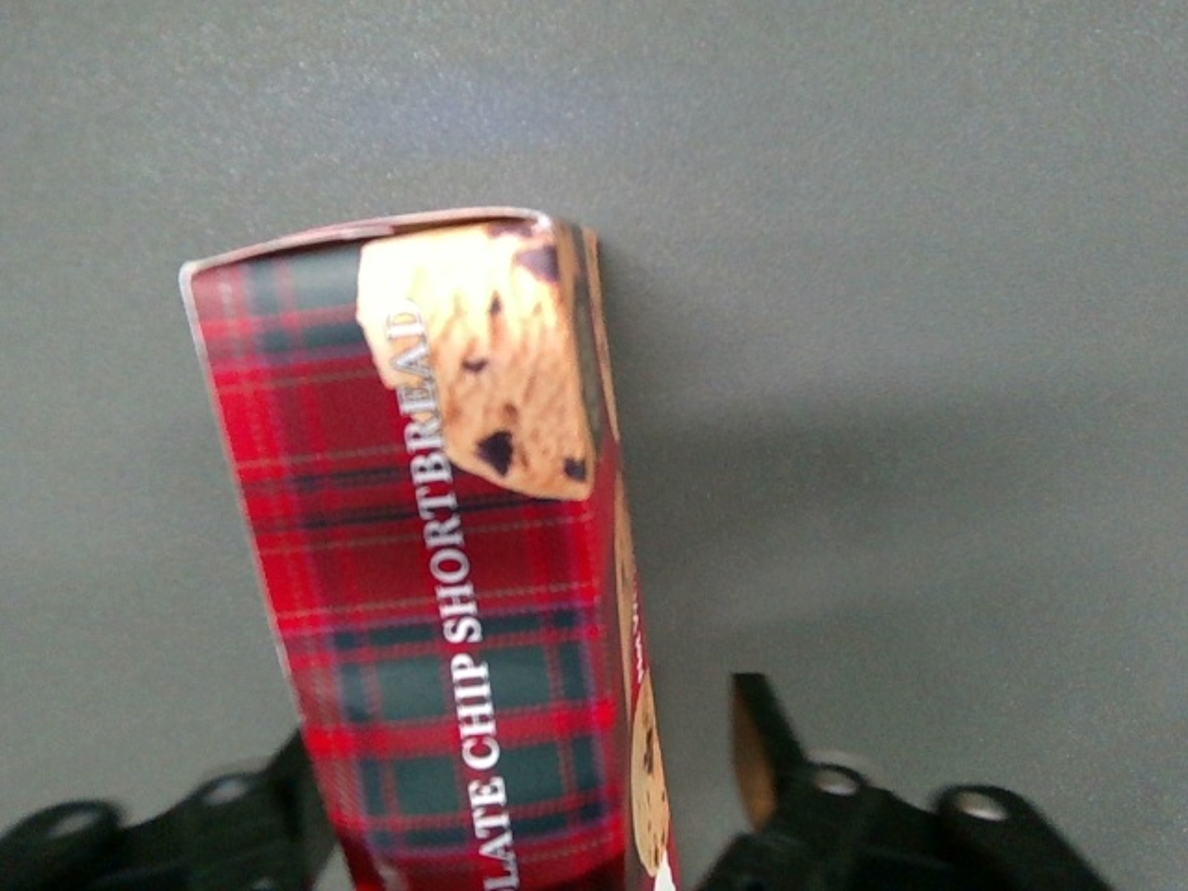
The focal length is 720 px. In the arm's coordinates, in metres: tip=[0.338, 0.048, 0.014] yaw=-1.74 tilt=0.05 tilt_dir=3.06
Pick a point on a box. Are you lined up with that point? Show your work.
Box: pixel (405, 366)
Going straight down, the gripper lands at: (549, 653)
Error right in the picture ≈ -0.009 m
Error up in the picture ≈ 0.080 m
Picture right, in the arm's axes = (cos(yaw), sin(yaw)) = (cos(-1.74), sin(-1.74)) = (-0.168, -0.986)
Picture up, in the arm's axes = (-sin(yaw), cos(yaw)) = (0.986, -0.168)
Move = error right × picture right + error up × picture up = -0.009 × (-0.168, -0.986) + 0.080 × (0.986, -0.168) = (0.080, -0.005) m
Goal = tip + move = (0.338, 0.048) + (0.080, -0.005) = (0.418, 0.043) m
Distance to move = √(0.080² + (-0.005)²) = 0.080 m
Lined up (within 0.02 m)? 0.080 ≥ 0.02, so no
